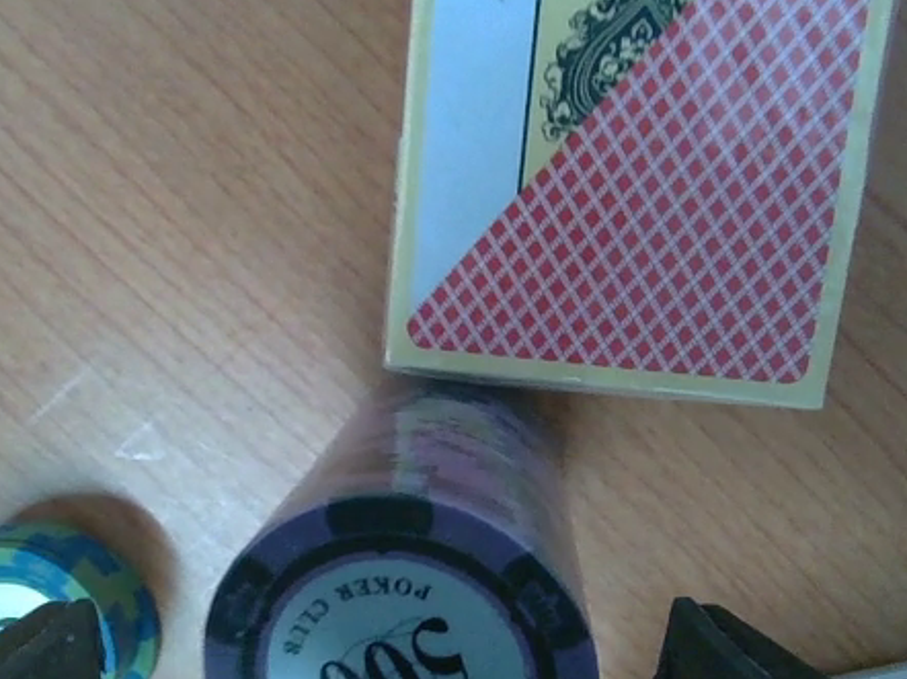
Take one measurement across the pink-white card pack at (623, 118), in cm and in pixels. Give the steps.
Real span ≈ 6.4 cm
Edge pixels: (404, 100), (871, 139)
Span in pixels = √((871 - 404)² + (139 - 100)²) = 469 px
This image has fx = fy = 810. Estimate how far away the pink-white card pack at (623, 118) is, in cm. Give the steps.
Depth = focal length × real span / span in pixels = 810 × 6.4 / 469 = 11.1 cm
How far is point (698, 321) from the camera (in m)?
0.115
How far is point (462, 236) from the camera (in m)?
0.118
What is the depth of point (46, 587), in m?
0.145
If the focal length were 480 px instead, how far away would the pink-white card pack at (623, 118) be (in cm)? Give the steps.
Depth = focal length × real span / span in pixels = 480 × 6.4 / 469 = 6.6 cm
